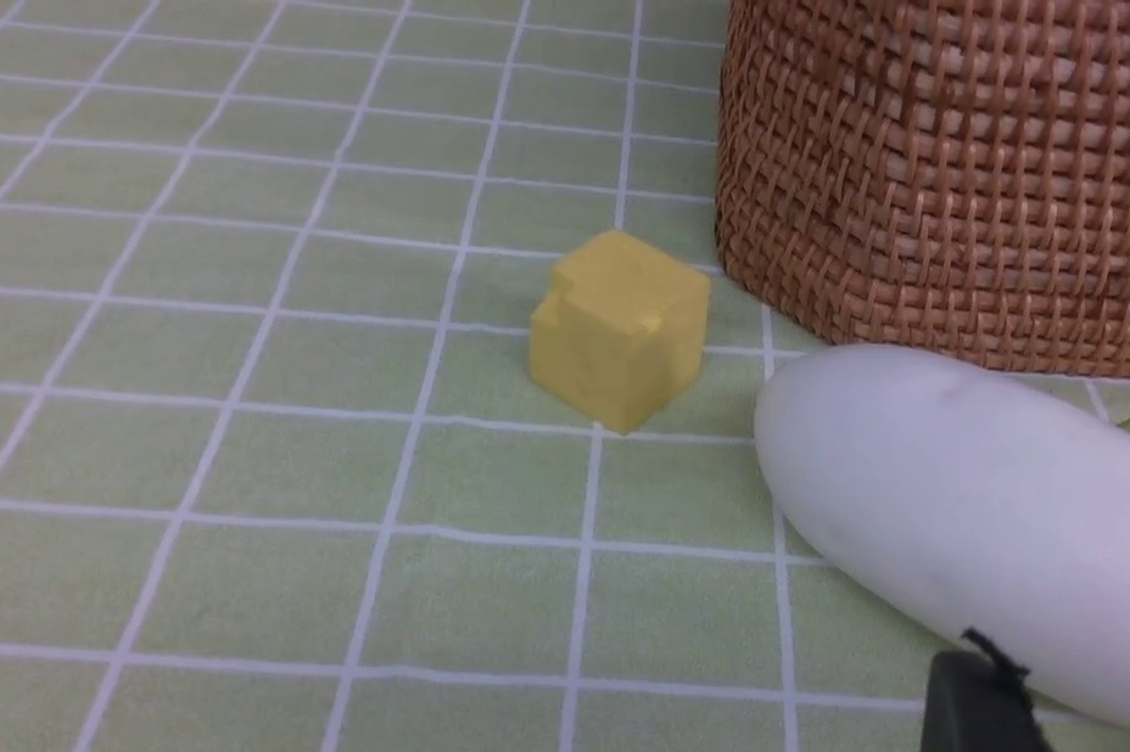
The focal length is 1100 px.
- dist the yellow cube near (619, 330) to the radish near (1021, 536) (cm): 11
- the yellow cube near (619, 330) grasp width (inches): 2
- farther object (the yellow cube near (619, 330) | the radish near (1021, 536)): yellow cube
